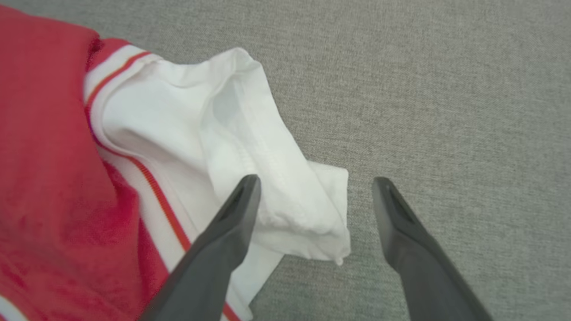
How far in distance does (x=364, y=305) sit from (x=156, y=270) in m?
0.090

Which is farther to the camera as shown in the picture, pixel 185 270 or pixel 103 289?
pixel 103 289

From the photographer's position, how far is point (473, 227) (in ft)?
0.409

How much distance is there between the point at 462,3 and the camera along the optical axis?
0.171 metres

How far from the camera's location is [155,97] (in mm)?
119

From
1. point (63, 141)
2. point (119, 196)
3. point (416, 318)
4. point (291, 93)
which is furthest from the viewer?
point (291, 93)

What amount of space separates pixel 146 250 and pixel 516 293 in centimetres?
16.4

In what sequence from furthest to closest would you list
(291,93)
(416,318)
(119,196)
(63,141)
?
(291,93) > (119,196) > (63,141) > (416,318)

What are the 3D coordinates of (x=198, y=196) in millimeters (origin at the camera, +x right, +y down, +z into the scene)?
(-39, 17, 130)

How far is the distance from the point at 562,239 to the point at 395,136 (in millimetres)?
94

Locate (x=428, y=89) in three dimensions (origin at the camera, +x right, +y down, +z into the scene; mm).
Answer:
(78, -39, 148)

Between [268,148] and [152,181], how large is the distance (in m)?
0.056

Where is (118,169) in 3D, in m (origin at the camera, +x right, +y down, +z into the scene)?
(-0.076, 0.004, 0.133)

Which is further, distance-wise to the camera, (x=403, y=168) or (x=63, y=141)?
(x=403, y=168)

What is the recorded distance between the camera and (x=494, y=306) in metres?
0.115

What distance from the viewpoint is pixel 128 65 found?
12.0 cm

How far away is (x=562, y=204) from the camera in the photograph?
0.127 metres

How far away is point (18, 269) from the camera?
119 mm

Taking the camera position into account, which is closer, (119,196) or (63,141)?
(63,141)

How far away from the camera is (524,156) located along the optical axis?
13.5 cm

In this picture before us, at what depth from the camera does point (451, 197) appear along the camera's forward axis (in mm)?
129

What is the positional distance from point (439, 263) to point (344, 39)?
0.134m

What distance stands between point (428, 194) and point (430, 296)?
0.254ft
